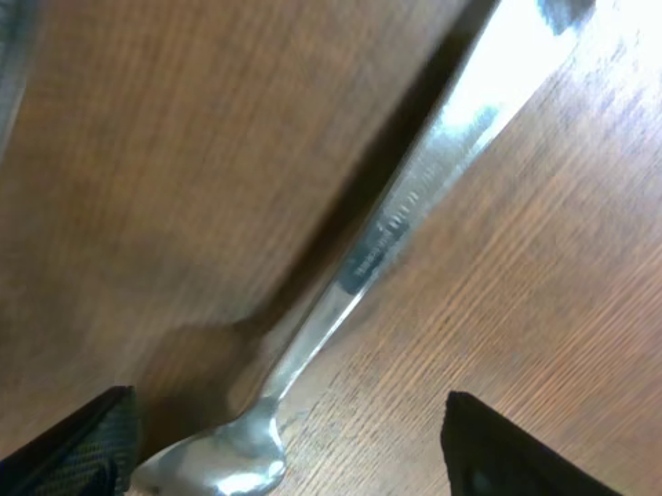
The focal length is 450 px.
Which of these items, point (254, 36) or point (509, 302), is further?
point (509, 302)

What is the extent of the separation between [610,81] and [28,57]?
12.3 centimetres

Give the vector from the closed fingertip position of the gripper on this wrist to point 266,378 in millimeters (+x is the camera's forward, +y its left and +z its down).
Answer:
(35, 9, 3)

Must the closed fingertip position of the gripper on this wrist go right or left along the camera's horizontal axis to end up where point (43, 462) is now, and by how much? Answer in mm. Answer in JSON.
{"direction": "left", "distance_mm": 30}

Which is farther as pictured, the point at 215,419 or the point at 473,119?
the point at 215,419

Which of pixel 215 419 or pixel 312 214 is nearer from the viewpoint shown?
pixel 312 214

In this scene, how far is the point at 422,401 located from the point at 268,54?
0.385 ft

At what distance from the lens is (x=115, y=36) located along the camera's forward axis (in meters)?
0.080

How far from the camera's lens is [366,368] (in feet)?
0.452

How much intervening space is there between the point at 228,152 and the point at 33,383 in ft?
0.280

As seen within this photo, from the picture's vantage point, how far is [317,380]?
136 millimetres

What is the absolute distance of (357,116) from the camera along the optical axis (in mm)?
98

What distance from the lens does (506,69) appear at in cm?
9.9

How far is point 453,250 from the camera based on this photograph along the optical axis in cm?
12.2

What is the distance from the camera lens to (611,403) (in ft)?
0.566

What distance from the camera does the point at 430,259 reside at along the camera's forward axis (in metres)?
0.122

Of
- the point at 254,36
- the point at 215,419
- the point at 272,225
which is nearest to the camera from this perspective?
the point at 254,36

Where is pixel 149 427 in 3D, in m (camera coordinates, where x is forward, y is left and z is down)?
(0.132, 0.056, 0.055)

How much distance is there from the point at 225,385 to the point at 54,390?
0.048 m

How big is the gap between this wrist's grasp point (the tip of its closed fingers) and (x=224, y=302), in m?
0.034

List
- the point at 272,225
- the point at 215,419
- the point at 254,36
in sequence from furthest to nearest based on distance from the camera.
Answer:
the point at 215,419, the point at 272,225, the point at 254,36

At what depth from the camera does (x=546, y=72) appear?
0.102m

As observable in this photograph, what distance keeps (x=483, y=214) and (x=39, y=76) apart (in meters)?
0.104

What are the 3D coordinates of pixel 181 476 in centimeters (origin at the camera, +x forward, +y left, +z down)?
(12.3, 4.2, 6.5)

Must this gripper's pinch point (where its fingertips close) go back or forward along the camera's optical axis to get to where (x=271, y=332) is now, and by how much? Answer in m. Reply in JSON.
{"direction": "forward", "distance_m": 0.028}

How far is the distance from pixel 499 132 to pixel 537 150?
0.039 feet

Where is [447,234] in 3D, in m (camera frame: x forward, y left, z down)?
(0.119, -0.030, -0.003)
